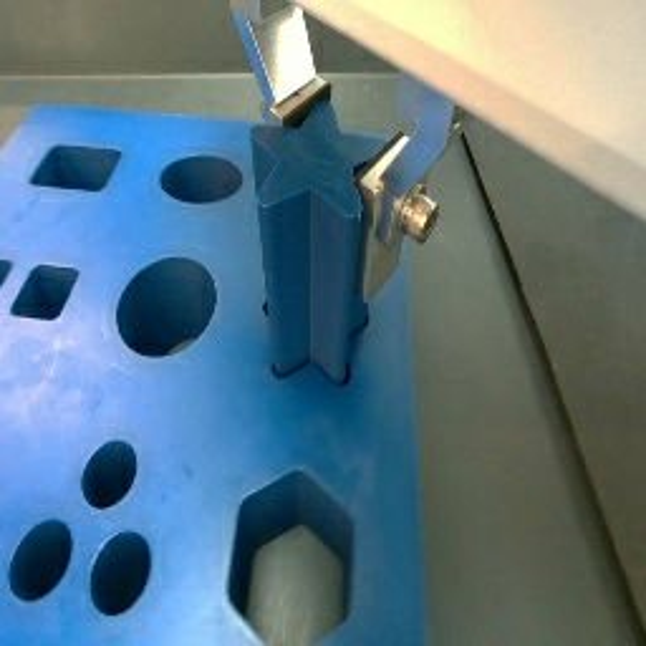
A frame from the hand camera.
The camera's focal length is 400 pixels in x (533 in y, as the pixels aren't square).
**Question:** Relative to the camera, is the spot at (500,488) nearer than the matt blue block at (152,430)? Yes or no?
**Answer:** No.

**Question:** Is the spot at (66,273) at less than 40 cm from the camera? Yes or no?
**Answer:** Yes.

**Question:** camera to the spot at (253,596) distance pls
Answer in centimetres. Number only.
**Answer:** 16.2

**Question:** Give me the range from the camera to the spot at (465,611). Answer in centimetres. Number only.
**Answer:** 16.8

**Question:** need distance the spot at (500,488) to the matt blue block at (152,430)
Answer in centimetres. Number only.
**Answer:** 16.2

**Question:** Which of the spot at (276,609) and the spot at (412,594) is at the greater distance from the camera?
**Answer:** spot at (276,609)

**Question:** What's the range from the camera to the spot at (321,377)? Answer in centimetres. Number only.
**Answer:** 15.5

